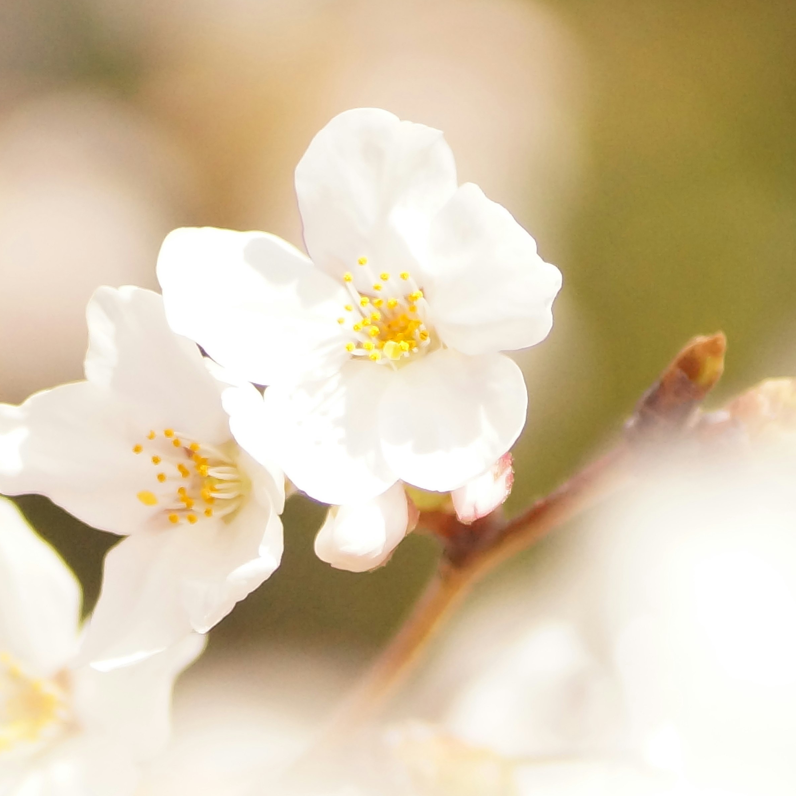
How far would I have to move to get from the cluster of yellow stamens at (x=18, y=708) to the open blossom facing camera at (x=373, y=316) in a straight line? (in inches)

1.9 inches

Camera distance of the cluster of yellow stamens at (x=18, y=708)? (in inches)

4.9 inches

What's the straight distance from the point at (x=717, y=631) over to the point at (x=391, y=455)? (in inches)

1.9 inches

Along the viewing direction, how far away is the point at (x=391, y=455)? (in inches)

4.2 inches

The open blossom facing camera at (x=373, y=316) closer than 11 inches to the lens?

yes

